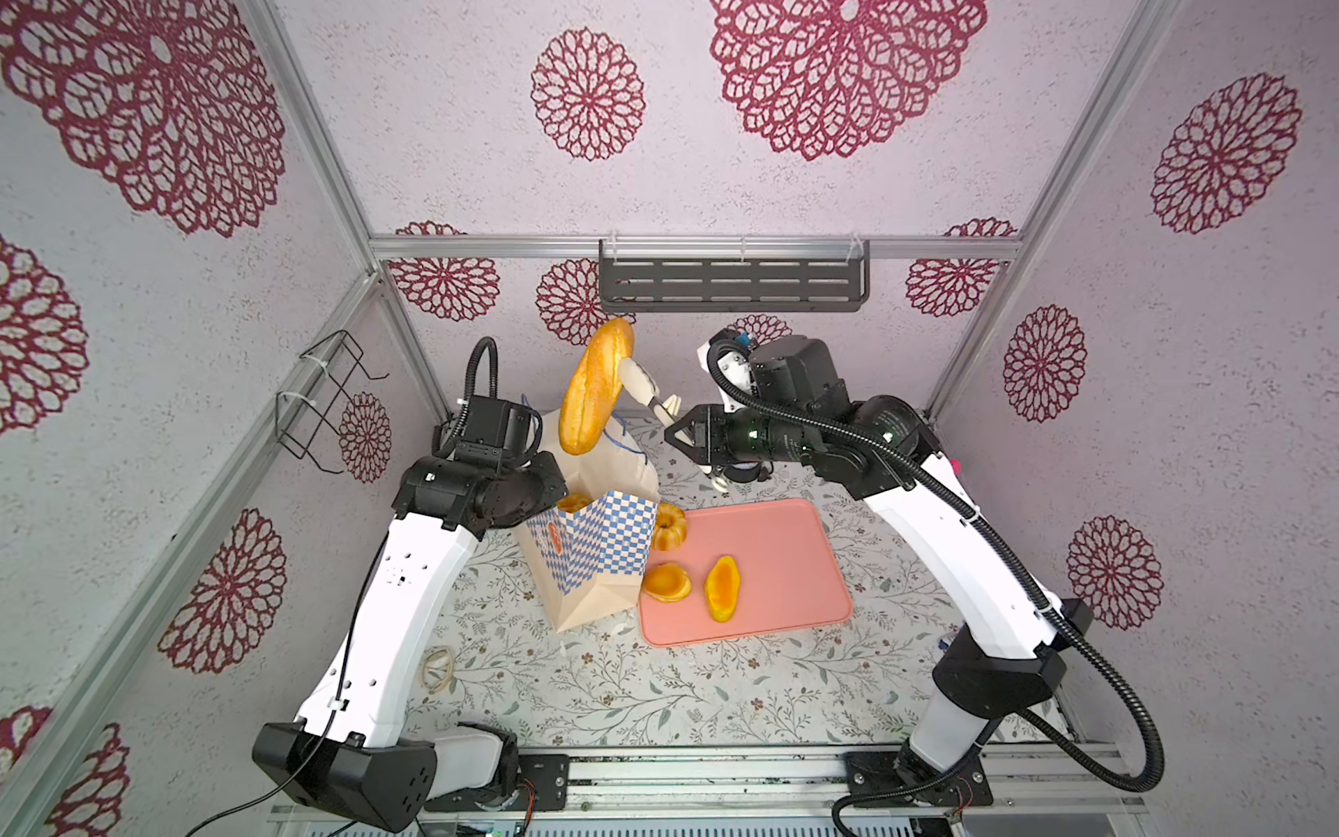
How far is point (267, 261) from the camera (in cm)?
72.8
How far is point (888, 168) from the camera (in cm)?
86.0
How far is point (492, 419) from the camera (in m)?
0.53
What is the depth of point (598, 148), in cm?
83.8
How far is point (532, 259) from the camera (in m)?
0.99
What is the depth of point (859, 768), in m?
0.76
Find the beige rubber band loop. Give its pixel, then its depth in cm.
(425, 657), 85.7 cm
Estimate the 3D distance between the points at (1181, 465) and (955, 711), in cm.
48.5
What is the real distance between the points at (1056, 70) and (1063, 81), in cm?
2.4
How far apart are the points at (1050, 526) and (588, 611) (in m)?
0.83
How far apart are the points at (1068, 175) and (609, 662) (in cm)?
109.7
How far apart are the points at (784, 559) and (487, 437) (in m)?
0.63
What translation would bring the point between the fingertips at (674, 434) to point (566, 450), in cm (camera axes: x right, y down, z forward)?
-15.2, 1.7, 9.3
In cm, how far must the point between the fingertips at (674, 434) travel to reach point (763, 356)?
20.5
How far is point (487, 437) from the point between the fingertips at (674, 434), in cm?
22.3
